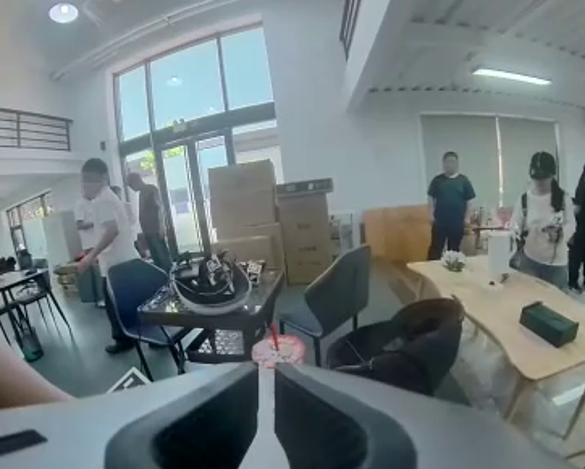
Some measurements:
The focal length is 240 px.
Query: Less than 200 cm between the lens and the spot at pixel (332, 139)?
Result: Nope
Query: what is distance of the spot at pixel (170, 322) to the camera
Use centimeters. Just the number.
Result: 95.0
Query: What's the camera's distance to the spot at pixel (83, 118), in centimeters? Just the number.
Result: 401.7
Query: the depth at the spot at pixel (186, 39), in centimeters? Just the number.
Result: 375.4
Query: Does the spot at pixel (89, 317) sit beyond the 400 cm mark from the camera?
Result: Nope
